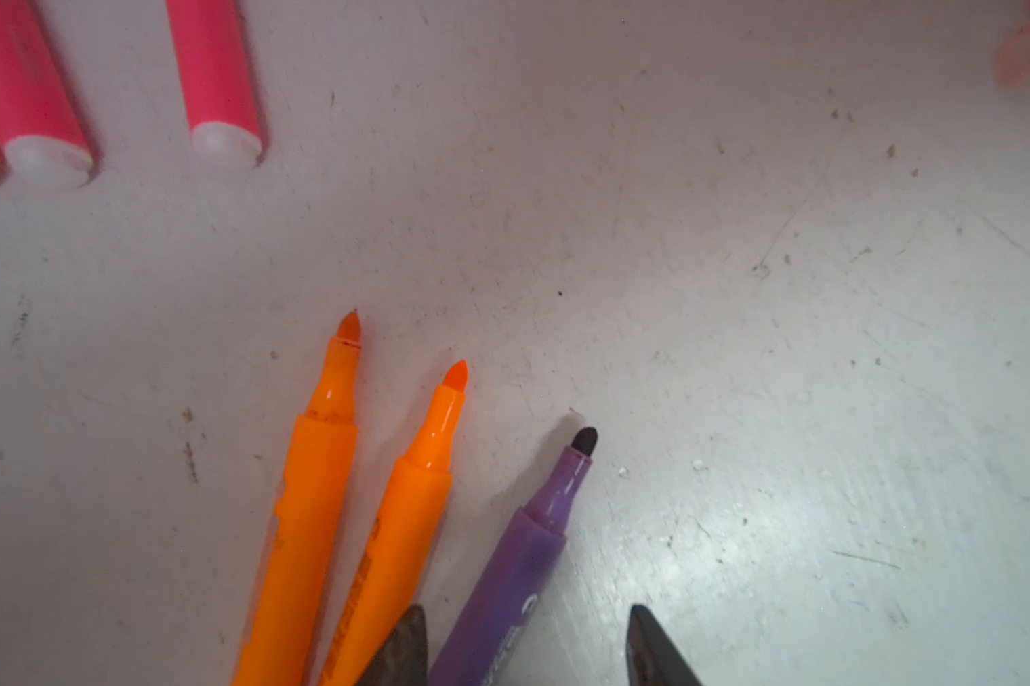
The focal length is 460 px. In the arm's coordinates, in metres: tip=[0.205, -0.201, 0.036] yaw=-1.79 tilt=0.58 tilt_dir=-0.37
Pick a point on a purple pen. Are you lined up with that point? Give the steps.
Purple pen: pixel (504, 597)
Spot straight below the gripper: (519, 609)
Gap right in the picture ≈ -0.004 m
Gap up in the picture ≈ 0.002 m
Picture right, in the arm's axes = (cos(yaw), sin(yaw)) = (cos(-1.79), sin(-1.79)) = (-0.217, -0.976)
Picture up, in the arm's axes = (-sin(yaw), cos(yaw)) = (0.976, -0.217)
Move = gap right * picture right + gap up * picture up = -0.004 * (-0.217, -0.976) + 0.002 * (0.976, -0.217) = (0.003, 0.003) m
New position = tip + move = (0.205, -0.201) + (0.003, 0.003) = (0.208, -0.198) m
Distance to move = sqrt(0.003^2 + 0.003^2) = 0.004 m
Lined up (within 0.02 m)? 0.004 < 0.02, so yes
